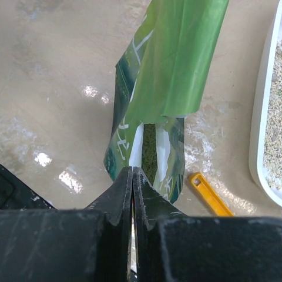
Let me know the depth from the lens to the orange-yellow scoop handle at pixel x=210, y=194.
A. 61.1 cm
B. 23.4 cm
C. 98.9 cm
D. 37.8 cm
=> D
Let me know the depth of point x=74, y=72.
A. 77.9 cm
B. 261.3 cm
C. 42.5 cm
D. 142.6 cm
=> C
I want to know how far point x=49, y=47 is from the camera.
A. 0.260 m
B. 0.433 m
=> B
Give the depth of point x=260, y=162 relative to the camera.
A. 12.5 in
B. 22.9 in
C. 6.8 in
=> A
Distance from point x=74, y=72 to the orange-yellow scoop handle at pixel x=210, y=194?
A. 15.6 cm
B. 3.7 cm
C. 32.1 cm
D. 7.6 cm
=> C
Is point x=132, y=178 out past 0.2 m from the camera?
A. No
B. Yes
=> A
